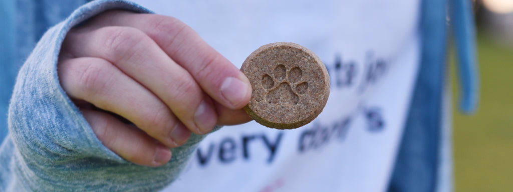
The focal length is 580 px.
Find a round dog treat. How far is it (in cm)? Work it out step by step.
Position in the image: (285, 85)
Endpoints: (271, 43), (299, 126)
Size in the image = √((299 − 271)² + (126 − 43)²) = 88 px
Actual size ≈ 3.5 cm
Depth = focal length × actual size ÷ size in the image = 580 × 3.5 ÷ 88 = 23.1 cm
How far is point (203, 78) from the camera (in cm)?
20.8
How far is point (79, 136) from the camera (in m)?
0.212
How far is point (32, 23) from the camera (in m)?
0.306
